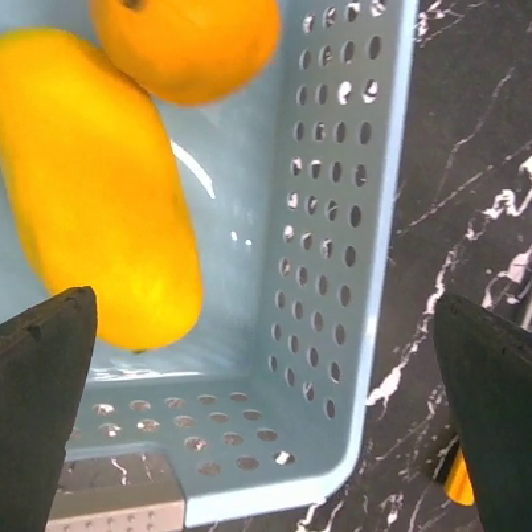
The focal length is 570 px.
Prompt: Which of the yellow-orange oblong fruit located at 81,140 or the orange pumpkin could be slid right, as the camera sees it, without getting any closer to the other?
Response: the orange pumpkin

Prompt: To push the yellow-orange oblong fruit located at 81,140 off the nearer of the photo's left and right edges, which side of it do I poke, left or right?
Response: right

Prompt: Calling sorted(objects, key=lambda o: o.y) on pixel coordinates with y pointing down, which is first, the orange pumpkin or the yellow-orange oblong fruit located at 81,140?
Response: the orange pumpkin

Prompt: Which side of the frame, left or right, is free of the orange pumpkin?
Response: right

